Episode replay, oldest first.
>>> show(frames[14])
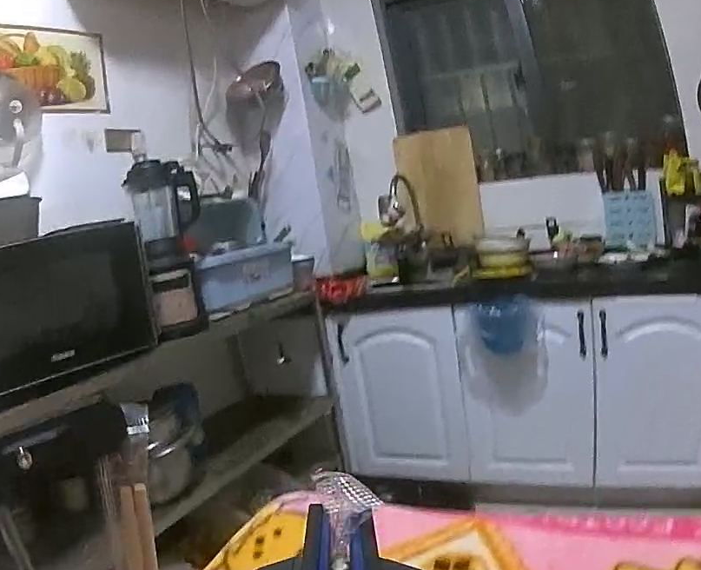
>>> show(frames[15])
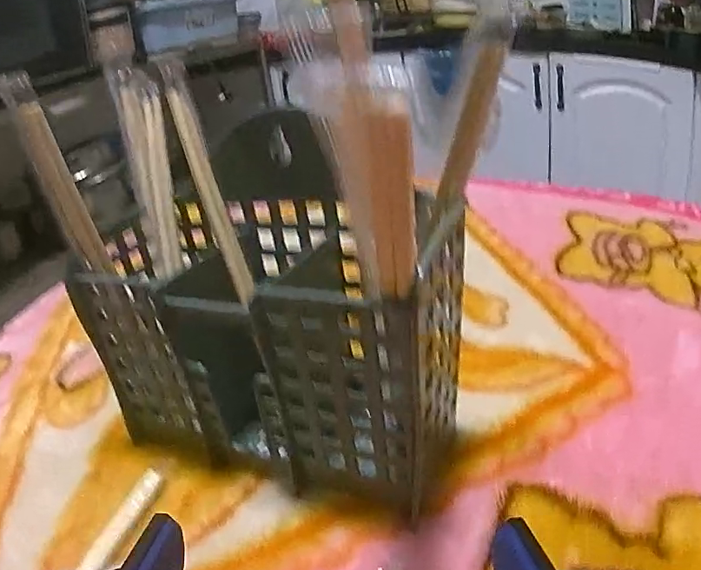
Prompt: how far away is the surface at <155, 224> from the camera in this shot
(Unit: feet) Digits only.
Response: 0.9

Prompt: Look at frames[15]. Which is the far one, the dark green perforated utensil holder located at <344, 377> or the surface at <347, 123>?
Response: dark green perforated utensil holder located at <344, 377>

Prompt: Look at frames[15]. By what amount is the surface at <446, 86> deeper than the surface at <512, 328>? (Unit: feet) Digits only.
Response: 3.4

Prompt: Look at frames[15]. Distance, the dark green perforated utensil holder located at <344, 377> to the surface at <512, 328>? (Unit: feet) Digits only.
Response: 0.6

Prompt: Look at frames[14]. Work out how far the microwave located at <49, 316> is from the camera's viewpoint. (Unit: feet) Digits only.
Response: 2.8

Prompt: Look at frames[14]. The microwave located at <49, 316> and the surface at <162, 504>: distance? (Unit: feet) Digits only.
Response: 1.7

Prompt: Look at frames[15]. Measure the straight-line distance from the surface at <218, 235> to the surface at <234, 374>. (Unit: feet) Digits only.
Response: 0.2

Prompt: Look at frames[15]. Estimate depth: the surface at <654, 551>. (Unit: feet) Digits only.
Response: 0.6

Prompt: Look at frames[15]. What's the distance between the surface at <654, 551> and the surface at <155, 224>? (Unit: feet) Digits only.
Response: 1.0

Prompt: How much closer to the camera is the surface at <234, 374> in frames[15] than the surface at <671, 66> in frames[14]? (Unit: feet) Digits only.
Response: 4.5

